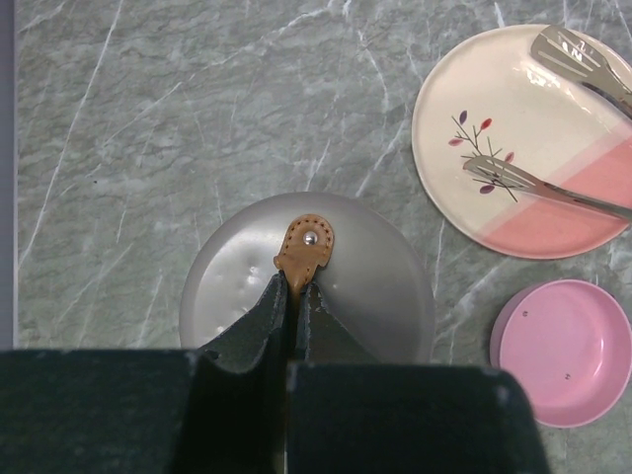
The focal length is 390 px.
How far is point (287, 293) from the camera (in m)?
0.125
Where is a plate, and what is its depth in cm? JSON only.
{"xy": [538, 119], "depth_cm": 33.7}
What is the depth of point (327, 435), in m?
0.030
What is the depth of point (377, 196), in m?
0.341
